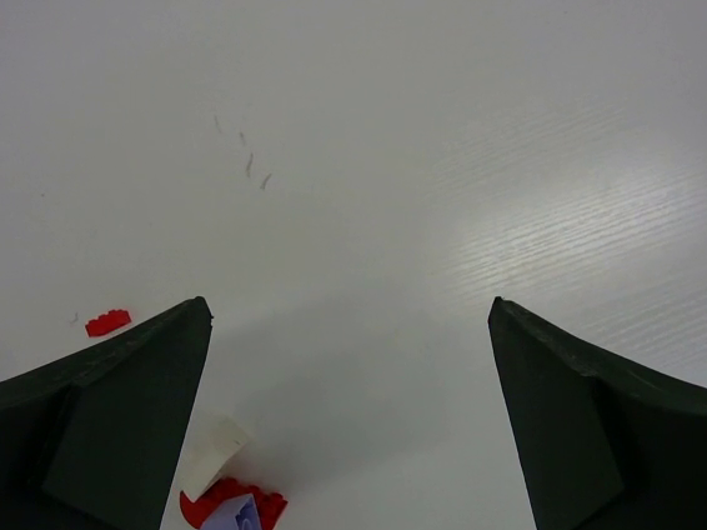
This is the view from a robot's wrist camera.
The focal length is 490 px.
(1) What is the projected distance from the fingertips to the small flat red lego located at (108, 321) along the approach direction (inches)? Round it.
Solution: ~4 in
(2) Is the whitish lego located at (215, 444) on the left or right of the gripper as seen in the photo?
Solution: left
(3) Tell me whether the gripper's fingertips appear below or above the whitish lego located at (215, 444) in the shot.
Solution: above
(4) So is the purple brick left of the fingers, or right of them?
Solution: left
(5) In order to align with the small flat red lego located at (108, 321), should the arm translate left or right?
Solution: left
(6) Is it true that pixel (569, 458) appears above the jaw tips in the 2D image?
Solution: no
